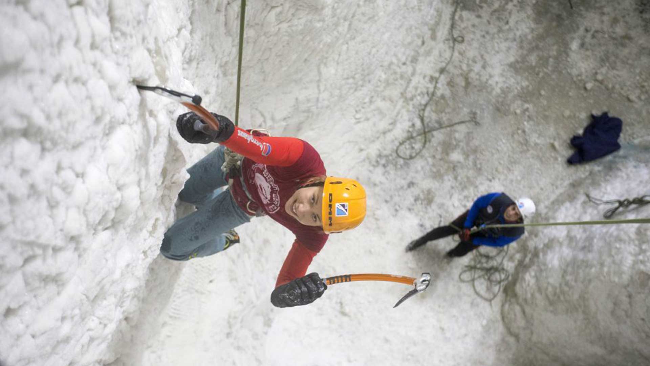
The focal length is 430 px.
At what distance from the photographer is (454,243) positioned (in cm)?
399

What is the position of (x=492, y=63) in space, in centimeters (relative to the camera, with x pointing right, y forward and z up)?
(162, 420, 115)

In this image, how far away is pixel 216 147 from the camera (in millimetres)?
2734

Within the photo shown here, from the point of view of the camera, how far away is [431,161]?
4.16 m

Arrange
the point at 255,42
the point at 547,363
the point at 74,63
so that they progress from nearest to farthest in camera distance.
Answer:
the point at 74,63, the point at 255,42, the point at 547,363

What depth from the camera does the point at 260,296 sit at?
3.34m

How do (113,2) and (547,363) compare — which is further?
(547,363)

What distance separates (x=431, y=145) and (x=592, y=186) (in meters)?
1.41

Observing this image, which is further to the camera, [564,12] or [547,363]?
[564,12]

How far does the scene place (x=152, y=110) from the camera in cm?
153

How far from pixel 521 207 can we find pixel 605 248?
0.62 m

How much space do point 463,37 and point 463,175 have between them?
134cm

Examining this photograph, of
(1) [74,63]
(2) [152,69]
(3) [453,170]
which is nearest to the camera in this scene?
(1) [74,63]

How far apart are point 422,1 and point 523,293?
105 inches

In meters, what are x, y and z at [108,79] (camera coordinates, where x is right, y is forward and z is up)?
(-0.62, 1.23, 0.29)

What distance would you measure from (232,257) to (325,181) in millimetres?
1683

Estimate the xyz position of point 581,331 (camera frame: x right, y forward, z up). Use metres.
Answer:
(1.85, 3.14, -1.07)

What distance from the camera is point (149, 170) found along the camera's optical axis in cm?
158

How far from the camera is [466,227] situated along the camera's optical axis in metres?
3.50

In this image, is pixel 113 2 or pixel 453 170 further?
pixel 453 170

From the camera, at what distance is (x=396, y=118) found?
4.20 meters

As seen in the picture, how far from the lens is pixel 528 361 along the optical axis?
3.48 m

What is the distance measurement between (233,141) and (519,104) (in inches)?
131
